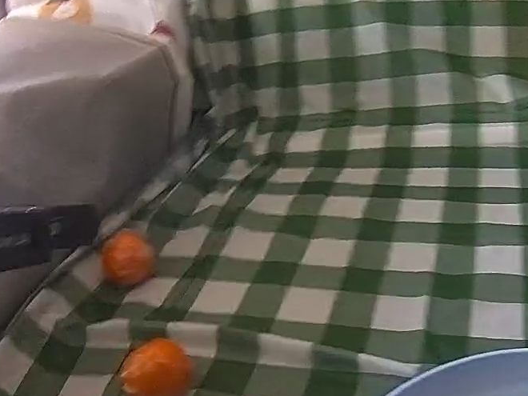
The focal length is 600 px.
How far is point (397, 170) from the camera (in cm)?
51.4
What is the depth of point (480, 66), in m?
0.551
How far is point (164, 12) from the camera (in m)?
0.533
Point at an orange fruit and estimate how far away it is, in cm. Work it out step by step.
Position in the image: (158, 367)
Edges: (126, 357), (189, 385)
Span in pixels = √((189 - 126)² + (385 - 357)²) = 69 px
Real span ≈ 3.8 cm
Distance = focal length × real span / span in pixels = 600 × 3.8 / 69 = 33.0 cm
